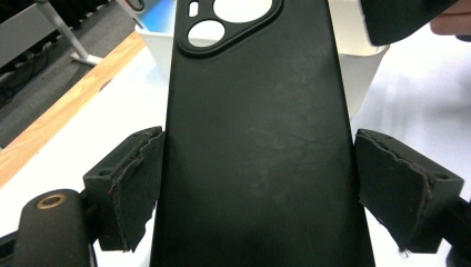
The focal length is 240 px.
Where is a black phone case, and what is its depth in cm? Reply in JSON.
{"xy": [260, 208], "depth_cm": 7.8}
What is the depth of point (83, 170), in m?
0.29
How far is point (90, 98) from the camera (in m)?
0.41
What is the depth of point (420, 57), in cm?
31.7
